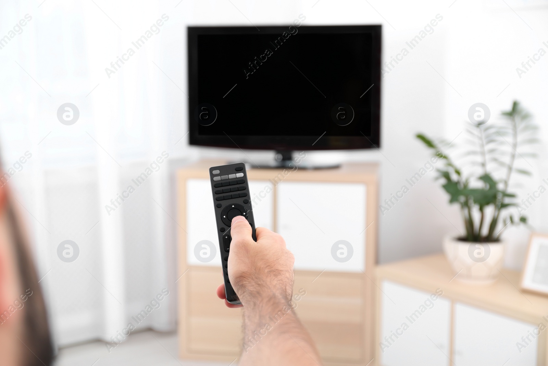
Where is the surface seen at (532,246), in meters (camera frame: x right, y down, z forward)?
(0.88, 0.22, 1.58)

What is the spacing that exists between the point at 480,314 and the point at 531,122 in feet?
2.48

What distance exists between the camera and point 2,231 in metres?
1.78

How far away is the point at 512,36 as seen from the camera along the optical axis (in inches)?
69.8

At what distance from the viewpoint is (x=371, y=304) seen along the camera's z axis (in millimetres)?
1816

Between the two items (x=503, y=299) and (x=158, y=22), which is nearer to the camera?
(x=503, y=299)

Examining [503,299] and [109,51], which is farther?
[109,51]

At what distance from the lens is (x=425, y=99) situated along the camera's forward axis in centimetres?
202

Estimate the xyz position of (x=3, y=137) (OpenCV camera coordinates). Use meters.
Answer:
(-1.05, -0.18, 1.80)

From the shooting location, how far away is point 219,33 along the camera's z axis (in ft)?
6.26

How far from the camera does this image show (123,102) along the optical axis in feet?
6.72

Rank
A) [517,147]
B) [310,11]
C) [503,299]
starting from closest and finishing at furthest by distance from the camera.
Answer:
[503,299], [517,147], [310,11]

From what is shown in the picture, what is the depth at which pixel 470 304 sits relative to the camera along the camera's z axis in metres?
1.53

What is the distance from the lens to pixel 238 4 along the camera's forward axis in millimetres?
2180

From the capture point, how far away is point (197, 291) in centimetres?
193

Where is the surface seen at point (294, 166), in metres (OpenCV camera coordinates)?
(0.08, -0.07, 1.88)

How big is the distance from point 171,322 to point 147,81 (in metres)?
1.14

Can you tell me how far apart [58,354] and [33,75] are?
3.79 ft

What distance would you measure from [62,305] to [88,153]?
67 cm

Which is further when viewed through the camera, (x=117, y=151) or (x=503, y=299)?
(x=117, y=151)

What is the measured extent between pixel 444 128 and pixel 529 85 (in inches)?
14.2

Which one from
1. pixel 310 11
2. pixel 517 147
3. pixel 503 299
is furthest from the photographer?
pixel 310 11

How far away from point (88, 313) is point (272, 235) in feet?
5.05
